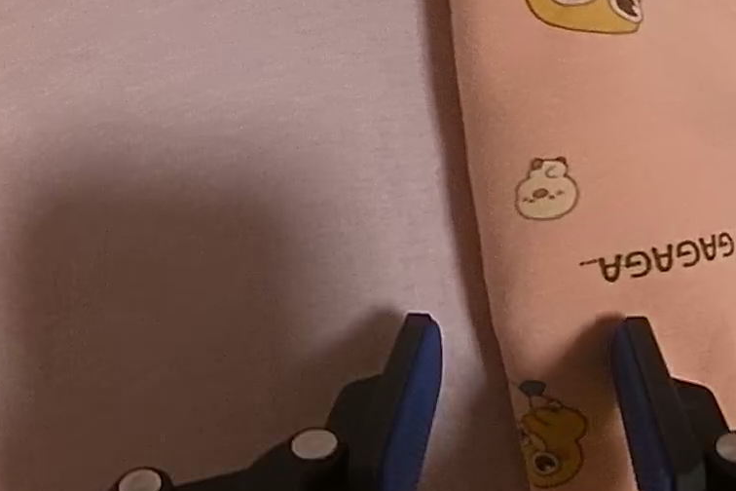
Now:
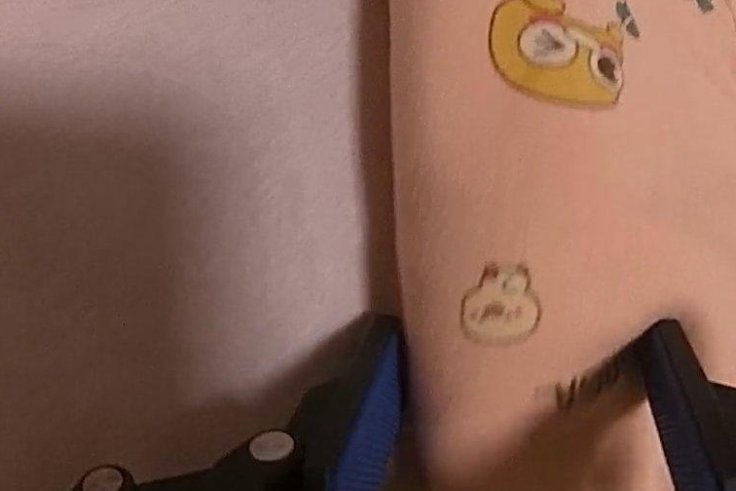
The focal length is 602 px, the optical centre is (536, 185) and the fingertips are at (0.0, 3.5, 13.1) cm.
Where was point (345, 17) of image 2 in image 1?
out of view
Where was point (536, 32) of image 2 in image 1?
out of view
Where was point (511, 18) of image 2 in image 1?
out of view
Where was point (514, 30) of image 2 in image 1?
out of view
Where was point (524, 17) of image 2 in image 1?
out of view
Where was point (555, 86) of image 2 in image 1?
[581, 20]
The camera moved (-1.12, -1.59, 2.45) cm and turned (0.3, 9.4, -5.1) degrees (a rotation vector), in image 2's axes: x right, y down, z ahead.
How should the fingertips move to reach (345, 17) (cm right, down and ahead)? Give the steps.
Match in image 1: out of view, so can't triangulate
Depth ≈ 11.1 cm
Right of the camera ≈ -3.8 cm
Down from the camera ≈ -3.3 cm
From the fingertips = (right, down, depth) - fingertips = (-3.8, -3.3, 11.1) - (0.0, 3.5, 13.1) = (-3.8, -6.8, -2.0) cm
If I closed now, would that point be between the fingertips? no
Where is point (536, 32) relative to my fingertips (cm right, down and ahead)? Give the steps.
Match in image 1: out of view, so can't triangulate
Depth ≈ 11.4 cm
Right of the camera = (x - centre x) · depth / focal length = (536 - 536) · 11.4 / 602 = 0.0 cm
Down from the camera = (y - centre y) · depth / focal length = (32 - 185) · 11.4 / 602 = -2.9 cm
From the fingertips = (right, down, depth) - fingertips = (0.0, -2.9, 11.4) - (0.0, 3.5, 13.1) = (0.0, -6.4, -1.7) cm
If I closed now, would that point be between the fingertips? no
